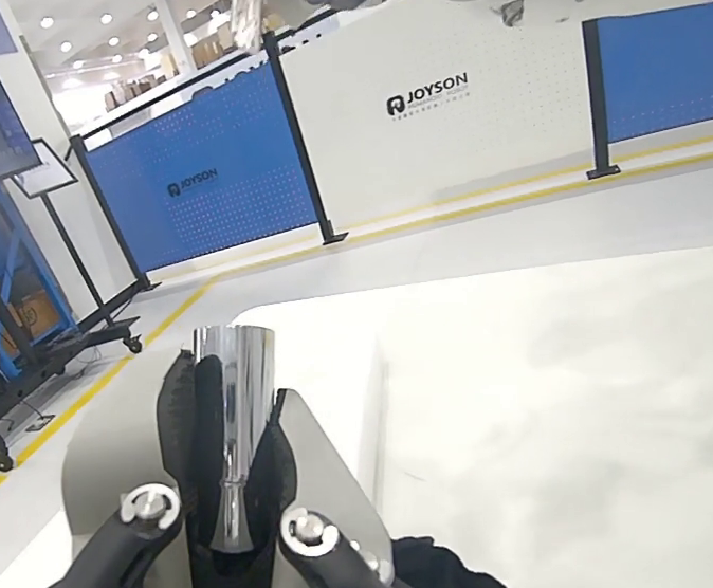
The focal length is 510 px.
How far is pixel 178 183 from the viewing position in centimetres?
338.2

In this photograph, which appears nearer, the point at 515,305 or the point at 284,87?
the point at 515,305

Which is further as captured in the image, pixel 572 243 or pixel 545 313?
pixel 572 243

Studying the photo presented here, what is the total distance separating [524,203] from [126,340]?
2.128m

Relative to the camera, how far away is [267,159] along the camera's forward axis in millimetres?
3217

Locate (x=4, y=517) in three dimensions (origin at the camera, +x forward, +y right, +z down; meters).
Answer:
(1.414, -1.184, 0.739)

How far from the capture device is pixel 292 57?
2998 mm

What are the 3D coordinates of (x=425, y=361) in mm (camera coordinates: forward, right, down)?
(493, 64, 62)

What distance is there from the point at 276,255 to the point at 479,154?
130.5 centimetres

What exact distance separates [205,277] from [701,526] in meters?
3.466

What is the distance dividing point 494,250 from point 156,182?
2.237 meters

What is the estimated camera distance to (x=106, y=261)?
3473 mm

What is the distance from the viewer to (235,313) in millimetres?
2664

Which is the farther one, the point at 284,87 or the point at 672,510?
the point at 284,87

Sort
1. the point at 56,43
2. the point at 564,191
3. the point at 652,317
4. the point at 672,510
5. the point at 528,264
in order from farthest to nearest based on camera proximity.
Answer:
the point at 56,43, the point at 564,191, the point at 528,264, the point at 652,317, the point at 672,510

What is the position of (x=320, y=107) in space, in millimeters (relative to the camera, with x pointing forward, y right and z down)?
(3066, -214, -1020)

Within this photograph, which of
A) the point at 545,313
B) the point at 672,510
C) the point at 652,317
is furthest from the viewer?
the point at 545,313

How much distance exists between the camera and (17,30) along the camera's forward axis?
316.0 centimetres

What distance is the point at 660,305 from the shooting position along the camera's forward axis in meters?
0.493

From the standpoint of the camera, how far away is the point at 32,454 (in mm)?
1790

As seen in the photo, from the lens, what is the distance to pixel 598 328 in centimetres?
47.9

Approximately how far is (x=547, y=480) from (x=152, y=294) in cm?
361.8

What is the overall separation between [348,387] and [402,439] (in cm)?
5.7
